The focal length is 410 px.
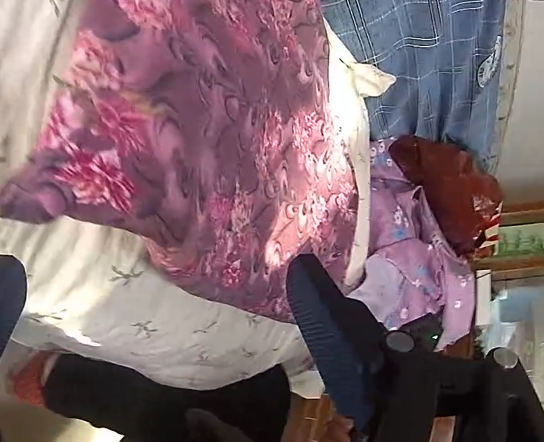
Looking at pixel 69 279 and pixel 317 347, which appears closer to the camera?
pixel 317 347

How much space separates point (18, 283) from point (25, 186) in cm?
5.1

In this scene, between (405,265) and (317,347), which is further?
(405,265)

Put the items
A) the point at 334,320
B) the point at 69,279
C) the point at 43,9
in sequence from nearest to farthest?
the point at 334,320 → the point at 43,9 → the point at 69,279

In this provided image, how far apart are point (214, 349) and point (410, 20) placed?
64.0 centimetres

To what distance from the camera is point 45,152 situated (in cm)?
13.1

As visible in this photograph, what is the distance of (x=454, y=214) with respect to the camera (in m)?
0.884

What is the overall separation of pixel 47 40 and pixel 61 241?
8.5cm

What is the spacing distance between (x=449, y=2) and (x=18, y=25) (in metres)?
0.728

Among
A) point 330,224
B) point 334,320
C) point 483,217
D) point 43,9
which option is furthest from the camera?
point 483,217

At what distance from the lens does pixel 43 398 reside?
0.500 metres

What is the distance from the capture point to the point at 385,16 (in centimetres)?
63.6

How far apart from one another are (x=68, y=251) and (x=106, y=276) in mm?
30

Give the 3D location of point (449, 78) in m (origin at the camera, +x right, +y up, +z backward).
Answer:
(0.411, 0.286, -0.801)

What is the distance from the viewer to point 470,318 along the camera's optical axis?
89.8cm

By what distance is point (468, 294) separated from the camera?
872 millimetres

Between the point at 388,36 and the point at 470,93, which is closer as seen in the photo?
the point at 388,36

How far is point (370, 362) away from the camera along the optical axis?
0.264 feet

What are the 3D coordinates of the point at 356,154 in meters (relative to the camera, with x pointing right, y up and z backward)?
(0.154, 0.113, -0.709)

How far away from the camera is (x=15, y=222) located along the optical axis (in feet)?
0.424

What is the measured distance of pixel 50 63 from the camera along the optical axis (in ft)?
0.442

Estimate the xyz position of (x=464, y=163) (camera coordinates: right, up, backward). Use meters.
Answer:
(0.473, 0.113, -0.891)

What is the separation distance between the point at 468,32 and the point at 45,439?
3.699ft
